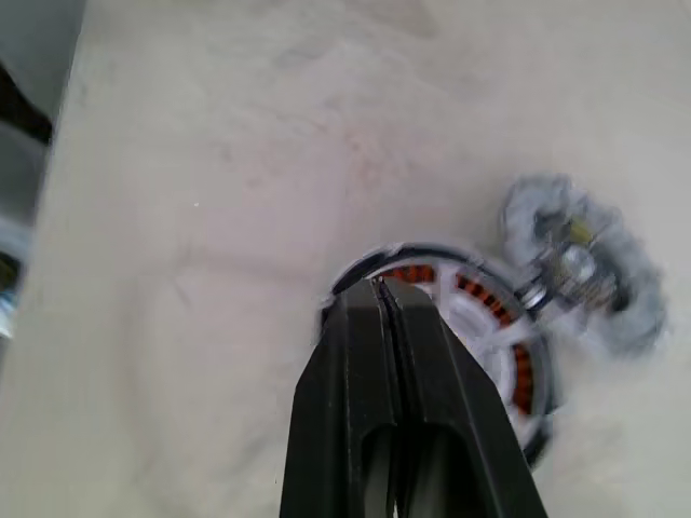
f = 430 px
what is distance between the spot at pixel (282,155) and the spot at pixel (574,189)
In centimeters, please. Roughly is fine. 16 cm
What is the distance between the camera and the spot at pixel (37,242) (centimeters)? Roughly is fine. 18 cm
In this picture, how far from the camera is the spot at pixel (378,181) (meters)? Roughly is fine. 0.21 m
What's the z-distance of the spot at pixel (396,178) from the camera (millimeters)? 213 mm
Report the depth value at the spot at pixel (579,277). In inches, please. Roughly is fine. 7 in
